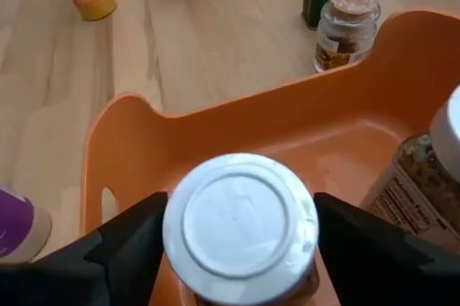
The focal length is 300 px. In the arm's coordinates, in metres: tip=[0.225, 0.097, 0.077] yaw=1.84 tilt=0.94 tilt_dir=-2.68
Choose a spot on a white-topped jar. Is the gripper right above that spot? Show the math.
White-topped jar: pixel (240, 228)
Spot straight below the gripper: (240, 202)
Error right in the picture ≈ 0.003 m
Error up in the picture ≈ -0.018 m
Picture right, in the arm's axes = (cos(yaw), sin(yaw)) = (cos(1.84), sin(1.84)) = (-0.266, 0.964)
Picture up, in the arm's axes = (-sin(yaw), cos(yaw)) = (-0.964, -0.266)
Move = error right · picture right + error up · picture up = 0.003 · (-0.266, 0.964) + (-0.018) · (-0.964, -0.266) = (0.017, 0.008) m
Goal = tip + move = (0.225, 0.097) + (0.017, 0.008) = (0.242, 0.105) m
Length of the move = √(0.017² + 0.008²) = 0.019 m
Lined up (within 0.02 m)? 0.019 < 0.02, so yes
